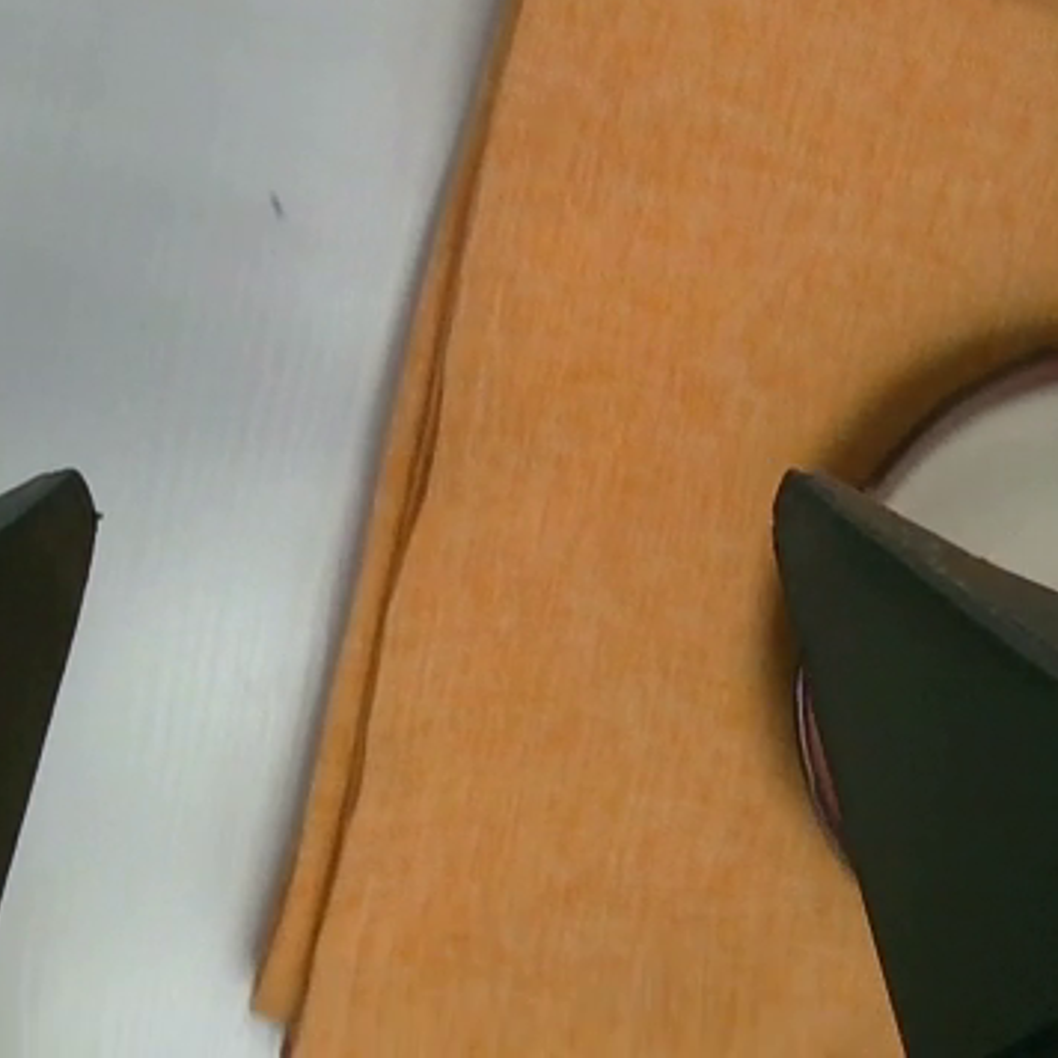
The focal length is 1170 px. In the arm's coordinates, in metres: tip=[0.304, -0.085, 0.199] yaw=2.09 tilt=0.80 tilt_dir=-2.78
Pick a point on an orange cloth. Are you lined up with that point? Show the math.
Orange cloth: pixel (812, 153)
Spot straight below the gripper: (332, 362)
Gap right in the image ≈ 0.136 m
Gap up in the image ≈ 0.059 m
Image right, in the arm's axes = (cos(yaw), sin(yaw)) = (cos(2.09), sin(2.09)) = (-0.496, 0.868)
Image up, in the arm's axes = (-sin(yaw), cos(yaw)) = (-0.868, -0.496)
Move = gap right × image right + gap up × image up = 0.136 × (-0.496, 0.868) + 0.059 × (-0.868, -0.496) = (-0.119, 0.089) m
New position = tip + move = (0.304, -0.085) + (-0.119, 0.089) = (0.185, 0.004) m
Length of the move = √((-0.119)² + 0.089²) = 0.149 m
Lined up (within 0.02 m)? 0.149 ≥ 0.02, so no
